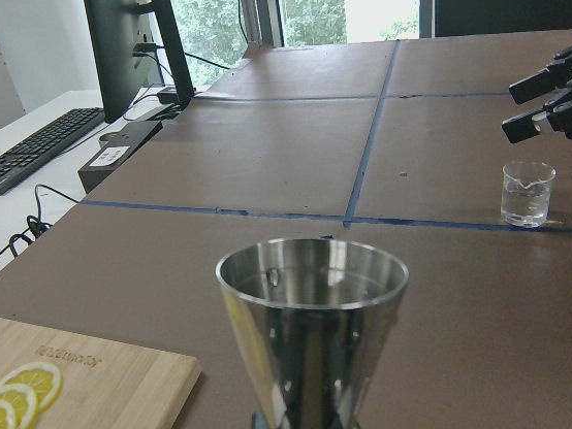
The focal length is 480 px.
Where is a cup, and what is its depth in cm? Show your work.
Location: (528, 178)
Opposite edges: (525, 227), (529, 162)
Size in pixels = √((529 - 525)² + (227 - 162)²) = 65 px
Actual size ≈ 7.0 cm
Distance = focal length · actual size / size in pixels = 480 · 7.0 / 65 = 51.7 cm
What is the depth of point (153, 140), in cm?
87.3
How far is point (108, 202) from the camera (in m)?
0.697
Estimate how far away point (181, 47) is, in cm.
108.0
